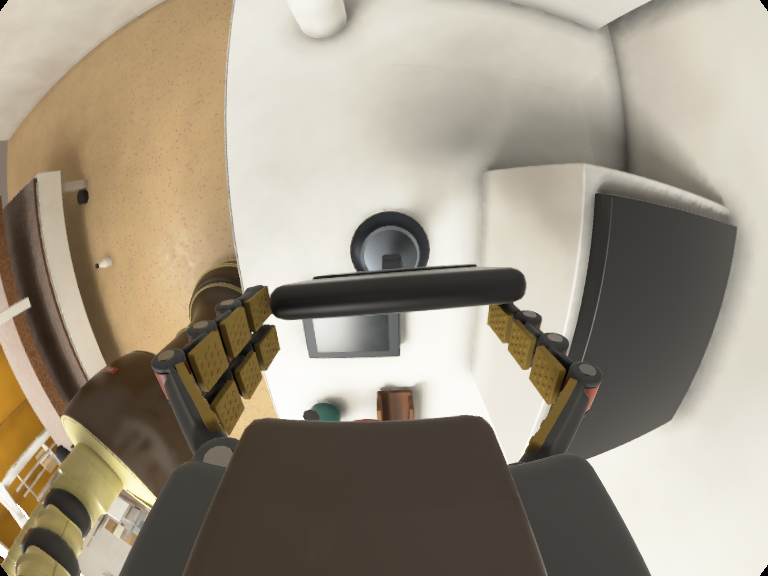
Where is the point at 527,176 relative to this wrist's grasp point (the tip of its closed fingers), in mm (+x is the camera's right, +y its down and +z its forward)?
(137, -121, 64)

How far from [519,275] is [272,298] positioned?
120 millimetres

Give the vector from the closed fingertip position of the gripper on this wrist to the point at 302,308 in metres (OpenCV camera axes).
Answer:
(-0.036, -0.007, -0.039)

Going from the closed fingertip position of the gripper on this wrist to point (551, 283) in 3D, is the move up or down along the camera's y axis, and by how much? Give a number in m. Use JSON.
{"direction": "up", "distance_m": 0.020}

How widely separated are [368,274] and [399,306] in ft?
0.197

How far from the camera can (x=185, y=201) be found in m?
1.150

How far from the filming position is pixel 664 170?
0.832 ft

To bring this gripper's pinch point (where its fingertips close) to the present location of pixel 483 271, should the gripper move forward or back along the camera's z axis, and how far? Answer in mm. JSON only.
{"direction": "back", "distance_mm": 38}

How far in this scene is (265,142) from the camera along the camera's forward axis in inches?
13.25

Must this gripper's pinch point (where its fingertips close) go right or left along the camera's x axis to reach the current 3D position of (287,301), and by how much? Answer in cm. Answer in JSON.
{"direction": "left", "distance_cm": 4.3}

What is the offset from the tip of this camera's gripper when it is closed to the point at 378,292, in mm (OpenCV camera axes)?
(0, -14, -40)

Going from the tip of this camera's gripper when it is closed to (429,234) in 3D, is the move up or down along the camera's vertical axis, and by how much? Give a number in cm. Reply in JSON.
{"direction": "up", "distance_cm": 9.0}

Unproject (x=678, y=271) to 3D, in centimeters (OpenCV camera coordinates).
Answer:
(25.5, -1.4, 15.2)

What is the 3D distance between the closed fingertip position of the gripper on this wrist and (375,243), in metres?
0.202

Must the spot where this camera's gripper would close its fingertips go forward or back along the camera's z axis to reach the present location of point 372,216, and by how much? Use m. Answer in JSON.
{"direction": "forward", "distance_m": 0.202}

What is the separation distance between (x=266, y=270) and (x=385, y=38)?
38.0 centimetres

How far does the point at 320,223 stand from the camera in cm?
37.8

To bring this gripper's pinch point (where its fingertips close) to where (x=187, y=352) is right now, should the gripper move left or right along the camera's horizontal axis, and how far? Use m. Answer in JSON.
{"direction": "left", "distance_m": 0.076}

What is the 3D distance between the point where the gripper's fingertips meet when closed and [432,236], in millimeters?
244

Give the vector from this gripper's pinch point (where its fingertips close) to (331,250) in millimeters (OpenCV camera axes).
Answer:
(-71, -69, 223)
